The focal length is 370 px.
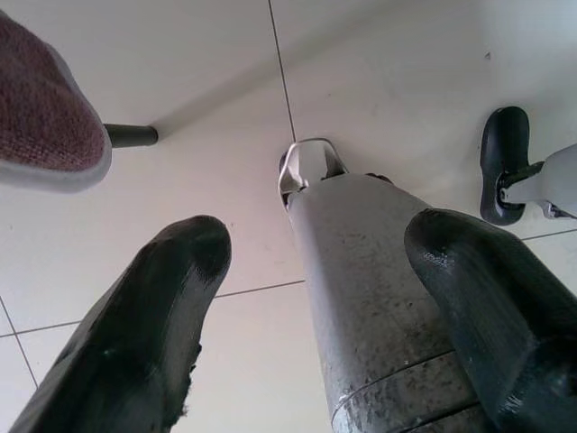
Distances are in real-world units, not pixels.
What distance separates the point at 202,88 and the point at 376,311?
0.568 meters

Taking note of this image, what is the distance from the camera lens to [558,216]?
0.522 m

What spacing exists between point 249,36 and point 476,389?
0.617 metres

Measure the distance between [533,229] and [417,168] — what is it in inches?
9.69

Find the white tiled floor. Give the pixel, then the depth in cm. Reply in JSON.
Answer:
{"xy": [379, 81], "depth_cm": 60.3}

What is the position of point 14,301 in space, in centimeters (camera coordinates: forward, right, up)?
(69.6, -52.9, -16.4)

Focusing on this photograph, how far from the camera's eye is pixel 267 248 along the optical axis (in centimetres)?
66.3

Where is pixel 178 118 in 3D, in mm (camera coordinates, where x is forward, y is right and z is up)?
(610, -190, 162)

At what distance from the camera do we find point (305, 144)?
0.579m

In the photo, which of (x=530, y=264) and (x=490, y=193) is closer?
(x=530, y=264)

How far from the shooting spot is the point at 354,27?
58.5 cm

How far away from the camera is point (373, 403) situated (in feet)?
0.321

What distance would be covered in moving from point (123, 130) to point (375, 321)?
0.501 meters

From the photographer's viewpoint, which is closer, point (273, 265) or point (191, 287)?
point (191, 287)

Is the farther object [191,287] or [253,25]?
[253,25]

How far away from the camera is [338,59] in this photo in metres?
0.595

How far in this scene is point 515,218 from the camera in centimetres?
60.8

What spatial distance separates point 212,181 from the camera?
0.635 meters
